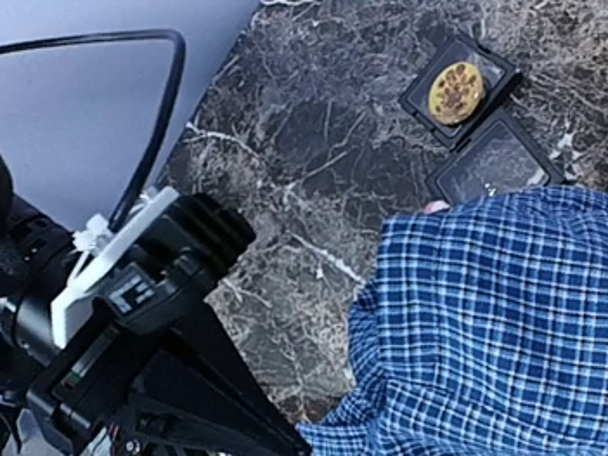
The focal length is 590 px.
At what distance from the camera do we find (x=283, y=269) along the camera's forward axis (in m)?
0.459

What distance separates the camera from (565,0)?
0.344m

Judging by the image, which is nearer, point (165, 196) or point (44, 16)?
point (165, 196)

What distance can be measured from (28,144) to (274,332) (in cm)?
36.6

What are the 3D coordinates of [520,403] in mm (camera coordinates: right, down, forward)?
(63, 50, 160)

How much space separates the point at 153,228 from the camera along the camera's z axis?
152 mm

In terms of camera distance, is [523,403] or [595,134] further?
[595,134]

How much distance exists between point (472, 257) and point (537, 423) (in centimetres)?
5.3

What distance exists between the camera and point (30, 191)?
62.7 centimetres

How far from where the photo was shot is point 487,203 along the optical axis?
21.0 cm

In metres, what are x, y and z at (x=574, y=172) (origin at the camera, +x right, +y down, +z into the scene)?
(0.151, -0.031, 0.308)

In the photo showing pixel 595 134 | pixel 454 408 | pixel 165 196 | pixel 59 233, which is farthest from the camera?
pixel 595 134

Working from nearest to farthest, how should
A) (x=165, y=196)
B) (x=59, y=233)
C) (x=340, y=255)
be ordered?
(x=165, y=196) → (x=59, y=233) → (x=340, y=255)

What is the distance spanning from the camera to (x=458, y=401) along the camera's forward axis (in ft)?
0.582

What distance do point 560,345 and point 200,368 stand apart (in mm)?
134

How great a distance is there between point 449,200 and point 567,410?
217 millimetres

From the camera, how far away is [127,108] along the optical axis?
63.5cm

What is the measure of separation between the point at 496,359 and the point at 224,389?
4.28 inches

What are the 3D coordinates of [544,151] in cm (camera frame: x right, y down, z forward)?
(13.7, -4.4, 31.8)

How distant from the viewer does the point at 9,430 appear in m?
0.745

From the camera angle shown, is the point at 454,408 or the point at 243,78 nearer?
the point at 454,408

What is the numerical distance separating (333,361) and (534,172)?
180 millimetres

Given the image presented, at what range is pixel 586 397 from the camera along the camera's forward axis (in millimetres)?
151
